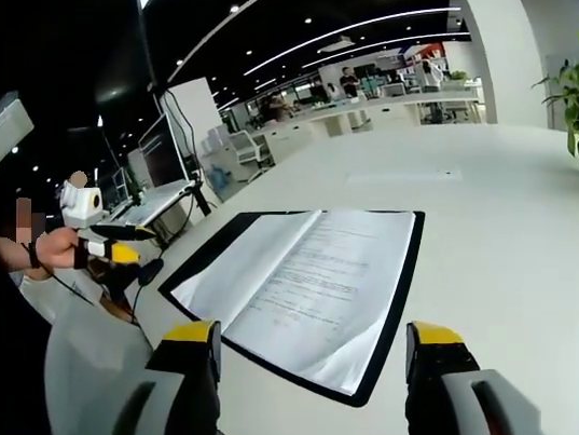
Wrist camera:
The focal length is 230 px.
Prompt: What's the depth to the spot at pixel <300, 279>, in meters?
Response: 0.303

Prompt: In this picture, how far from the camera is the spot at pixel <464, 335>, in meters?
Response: 0.150

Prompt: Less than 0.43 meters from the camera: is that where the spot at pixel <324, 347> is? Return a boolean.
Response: true

